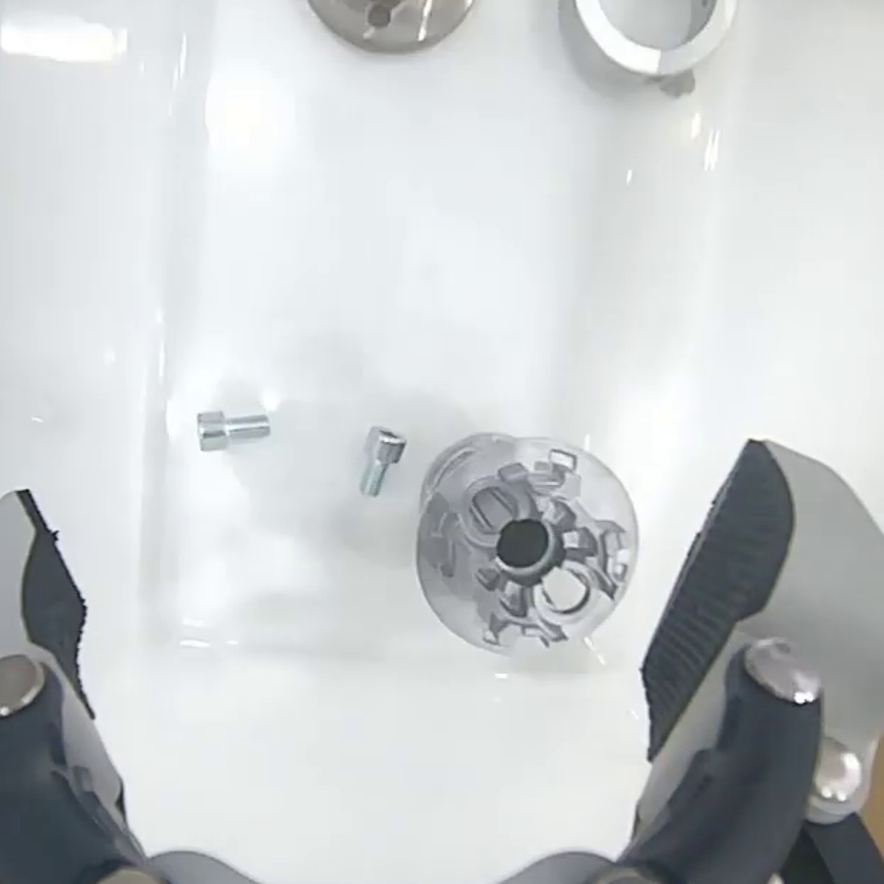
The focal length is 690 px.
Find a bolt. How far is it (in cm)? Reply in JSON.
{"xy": [219, 429], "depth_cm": 22.1}
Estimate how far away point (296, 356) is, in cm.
22.1
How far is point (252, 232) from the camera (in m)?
0.214
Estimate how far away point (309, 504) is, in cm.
23.0
